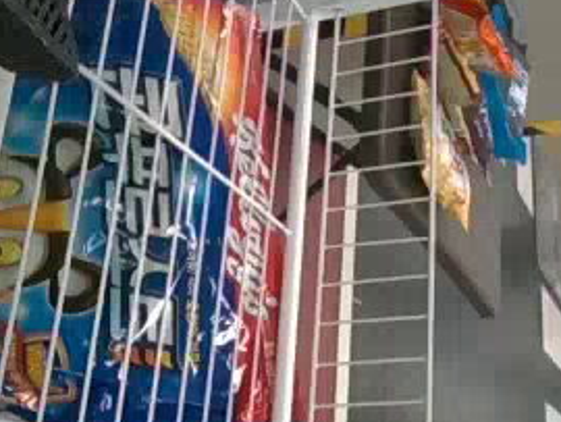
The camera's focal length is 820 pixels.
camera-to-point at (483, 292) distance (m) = 1.67
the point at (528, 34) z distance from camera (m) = 2.12
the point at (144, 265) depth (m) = 0.49
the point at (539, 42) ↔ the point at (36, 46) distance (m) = 2.15
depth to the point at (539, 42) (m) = 2.13
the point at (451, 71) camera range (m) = 1.35
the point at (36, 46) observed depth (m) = 0.16
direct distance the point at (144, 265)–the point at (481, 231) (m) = 1.24
